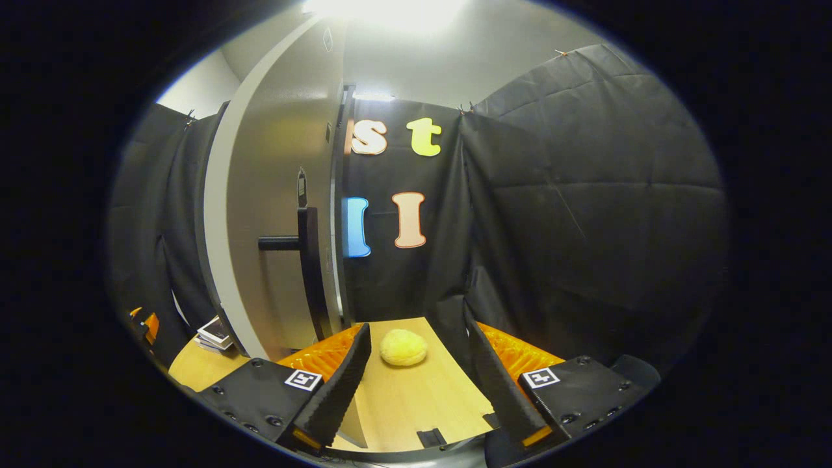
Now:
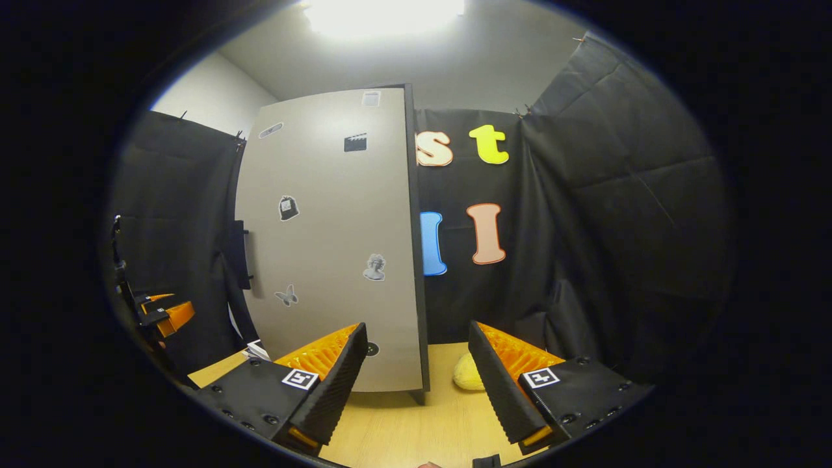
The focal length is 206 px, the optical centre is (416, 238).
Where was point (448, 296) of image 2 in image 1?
[370, 277]
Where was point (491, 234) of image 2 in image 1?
[414, 221]
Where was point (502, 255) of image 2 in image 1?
[422, 240]
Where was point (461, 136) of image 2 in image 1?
[398, 127]
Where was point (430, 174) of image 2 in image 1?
[362, 161]
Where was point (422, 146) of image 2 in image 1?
[358, 134]
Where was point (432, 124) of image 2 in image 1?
[373, 113]
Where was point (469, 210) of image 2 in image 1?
[394, 198]
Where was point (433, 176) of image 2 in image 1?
[364, 163]
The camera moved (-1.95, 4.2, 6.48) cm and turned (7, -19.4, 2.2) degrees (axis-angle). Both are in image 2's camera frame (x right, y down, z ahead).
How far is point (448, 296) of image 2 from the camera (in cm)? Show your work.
In image 1: (370, 277)
Lens distortion: too large to triangulate
Estimated depth ≈ 85.7 cm
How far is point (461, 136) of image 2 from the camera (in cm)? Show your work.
In image 1: (398, 127)
Lens distortion: too large to triangulate
Estimated depth ≈ 90.7 cm
